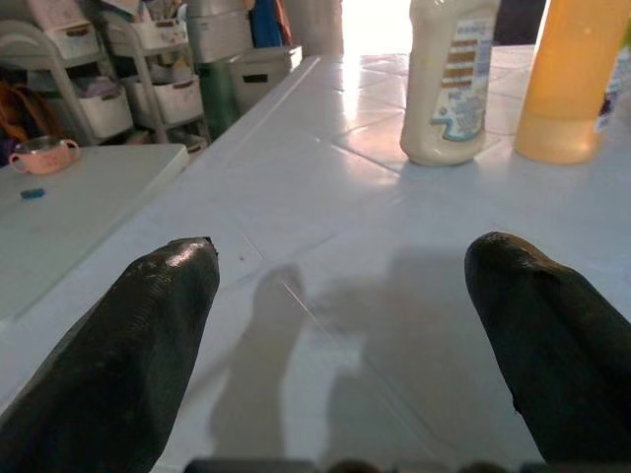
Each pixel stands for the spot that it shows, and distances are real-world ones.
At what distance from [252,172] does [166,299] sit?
0.229 meters

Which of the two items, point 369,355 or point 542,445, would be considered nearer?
point 542,445

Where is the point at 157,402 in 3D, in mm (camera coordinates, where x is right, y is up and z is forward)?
(-27, -29, 68)

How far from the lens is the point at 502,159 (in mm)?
275

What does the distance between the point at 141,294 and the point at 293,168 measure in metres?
0.231

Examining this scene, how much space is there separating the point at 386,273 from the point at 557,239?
3.47 inches

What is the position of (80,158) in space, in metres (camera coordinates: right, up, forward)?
(-0.635, 0.207, 1.073)

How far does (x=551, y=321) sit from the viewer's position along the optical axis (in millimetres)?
68

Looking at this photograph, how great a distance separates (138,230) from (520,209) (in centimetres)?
21.9

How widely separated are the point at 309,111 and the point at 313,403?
13.43 inches

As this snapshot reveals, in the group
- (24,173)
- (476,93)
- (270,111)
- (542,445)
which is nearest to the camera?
(542,445)

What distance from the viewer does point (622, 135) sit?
0.961 ft

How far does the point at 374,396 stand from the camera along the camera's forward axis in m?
0.131

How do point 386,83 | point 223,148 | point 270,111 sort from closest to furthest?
point 223,148
point 270,111
point 386,83

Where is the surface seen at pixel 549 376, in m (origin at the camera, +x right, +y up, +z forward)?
(0.042, -0.025, 0.070)

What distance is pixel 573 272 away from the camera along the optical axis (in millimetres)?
75

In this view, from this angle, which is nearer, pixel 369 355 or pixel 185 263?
pixel 185 263

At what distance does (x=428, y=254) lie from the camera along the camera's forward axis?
0.191 m

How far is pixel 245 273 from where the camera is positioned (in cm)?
19.0

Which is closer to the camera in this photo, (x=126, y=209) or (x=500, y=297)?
(x=500, y=297)

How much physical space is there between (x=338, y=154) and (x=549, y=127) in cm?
14.4

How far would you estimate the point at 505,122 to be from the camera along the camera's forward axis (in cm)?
33.2

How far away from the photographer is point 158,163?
1.009 metres
